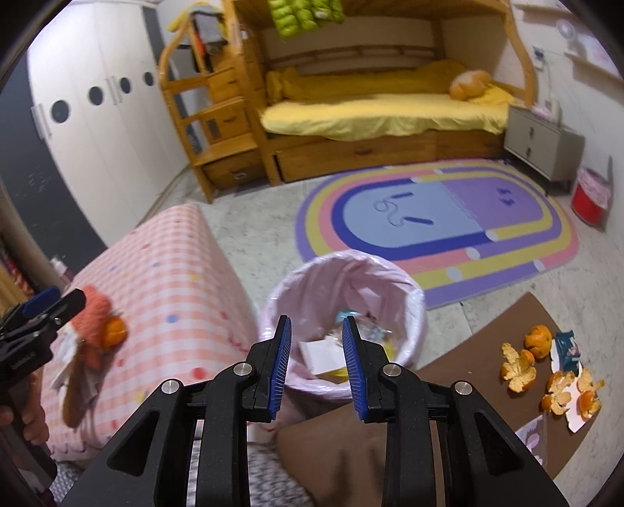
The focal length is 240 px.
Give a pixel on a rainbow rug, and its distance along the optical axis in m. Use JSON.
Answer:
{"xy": [437, 218], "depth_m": 0.889}

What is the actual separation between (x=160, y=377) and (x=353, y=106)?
1.388m

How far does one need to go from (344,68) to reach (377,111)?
1.441m

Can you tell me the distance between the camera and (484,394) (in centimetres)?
21.9

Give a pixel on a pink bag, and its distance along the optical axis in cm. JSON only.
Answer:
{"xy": [343, 281], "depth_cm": 49.0}

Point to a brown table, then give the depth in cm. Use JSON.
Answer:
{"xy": [488, 339], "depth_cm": 27.2}

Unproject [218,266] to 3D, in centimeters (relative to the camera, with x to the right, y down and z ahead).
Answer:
(-19.4, 0.1, 45.5)

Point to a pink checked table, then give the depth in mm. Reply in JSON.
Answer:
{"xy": [164, 281], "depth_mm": 299}

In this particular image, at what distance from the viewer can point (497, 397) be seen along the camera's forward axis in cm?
20.9

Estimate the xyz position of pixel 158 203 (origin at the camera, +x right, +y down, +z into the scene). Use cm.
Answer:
(-128.8, -51.1, 163.0)

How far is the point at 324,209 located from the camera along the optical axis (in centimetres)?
107.3

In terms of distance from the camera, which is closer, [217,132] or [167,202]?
[217,132]

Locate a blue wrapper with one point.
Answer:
[568,347]

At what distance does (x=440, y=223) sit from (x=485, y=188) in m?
0.455

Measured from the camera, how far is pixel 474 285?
65.3 centimetres

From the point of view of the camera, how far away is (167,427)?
47mm

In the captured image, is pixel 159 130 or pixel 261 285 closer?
pixel 261 285

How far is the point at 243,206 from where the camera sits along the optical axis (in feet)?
4.132

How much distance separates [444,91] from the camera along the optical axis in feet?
4.997

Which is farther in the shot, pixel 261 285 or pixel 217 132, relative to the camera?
pixel 217 132

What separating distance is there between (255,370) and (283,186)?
1346 mm

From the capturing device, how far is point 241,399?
66 millimetres
